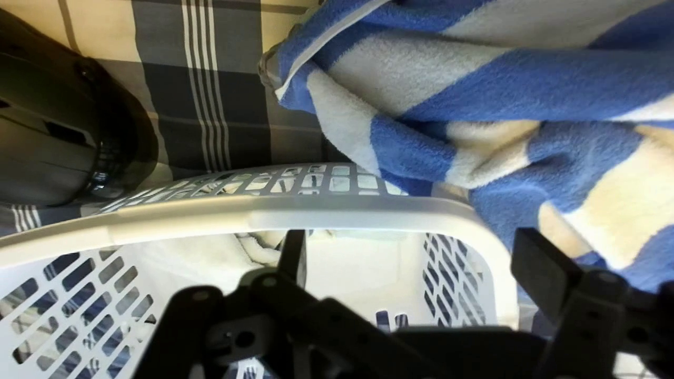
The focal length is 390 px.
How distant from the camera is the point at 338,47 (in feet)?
1.066

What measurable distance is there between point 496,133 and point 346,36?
0.468ft

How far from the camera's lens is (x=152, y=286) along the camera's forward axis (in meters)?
0.680

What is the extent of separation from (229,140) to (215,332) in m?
0.487

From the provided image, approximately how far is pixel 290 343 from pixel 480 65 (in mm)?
238

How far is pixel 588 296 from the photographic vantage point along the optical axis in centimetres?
10.0

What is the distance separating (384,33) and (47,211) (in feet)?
1.922

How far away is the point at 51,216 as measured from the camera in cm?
59.6

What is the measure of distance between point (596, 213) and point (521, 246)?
17.8 centimetres

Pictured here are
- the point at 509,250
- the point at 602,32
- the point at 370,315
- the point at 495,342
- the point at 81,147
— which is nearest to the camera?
the point at 495,342

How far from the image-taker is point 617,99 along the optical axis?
0.778 ft

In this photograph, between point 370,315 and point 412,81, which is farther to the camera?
point 370,315

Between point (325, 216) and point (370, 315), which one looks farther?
point (370, 315)

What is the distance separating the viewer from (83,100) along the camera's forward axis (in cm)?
46.9

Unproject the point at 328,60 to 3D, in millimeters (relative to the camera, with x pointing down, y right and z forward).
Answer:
(-114, -10, 337)

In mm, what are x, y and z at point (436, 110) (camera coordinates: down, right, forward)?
(-62, 75, 296)

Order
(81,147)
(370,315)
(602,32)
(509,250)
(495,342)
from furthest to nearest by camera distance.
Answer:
1. (370,315)
2. (81,147)
3. (509,250)
4. (602,32)
5. (495,342)

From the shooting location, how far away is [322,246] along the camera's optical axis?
64.2 cm

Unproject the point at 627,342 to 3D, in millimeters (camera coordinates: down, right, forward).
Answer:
(45, 86, 116)

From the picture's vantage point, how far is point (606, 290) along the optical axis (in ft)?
0.361

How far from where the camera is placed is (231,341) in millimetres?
112

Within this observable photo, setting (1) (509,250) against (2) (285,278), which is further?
(1) (509,250)

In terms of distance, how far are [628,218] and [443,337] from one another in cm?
26.6
